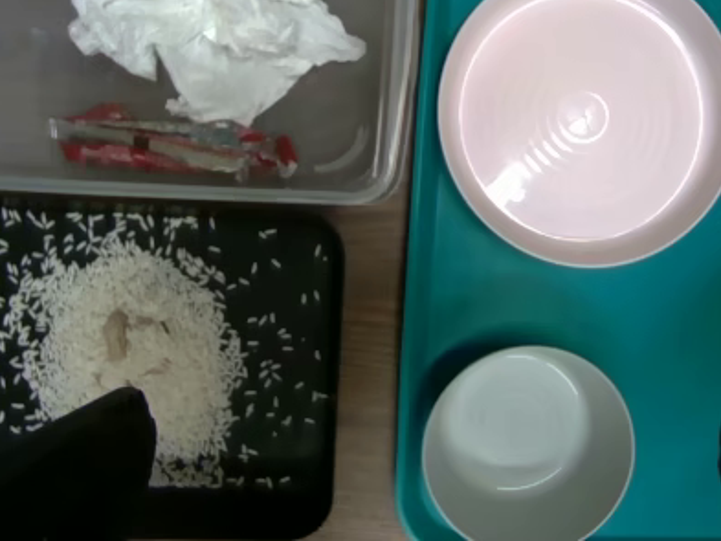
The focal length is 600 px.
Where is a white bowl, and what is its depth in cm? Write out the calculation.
Pixel: (531, 430)
Opposite edges: (424, 443), (633, 443)
Apparent span = 633 − 424 = 209 px
Physical span ≈ 12.3 cm
Distance = focal length × physical span ÷ apparent span = 600 × 12.3 ÷ 209 = 35.3 cm
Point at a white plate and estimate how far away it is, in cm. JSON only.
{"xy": [591, 88], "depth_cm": 37.7}
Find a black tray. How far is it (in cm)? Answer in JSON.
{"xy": [257, 510], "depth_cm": 36.5}
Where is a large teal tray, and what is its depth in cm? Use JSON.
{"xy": [692, 321], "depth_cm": 38.8}
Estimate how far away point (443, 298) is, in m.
0.374
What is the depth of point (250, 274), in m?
0.364
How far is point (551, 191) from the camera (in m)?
0.377
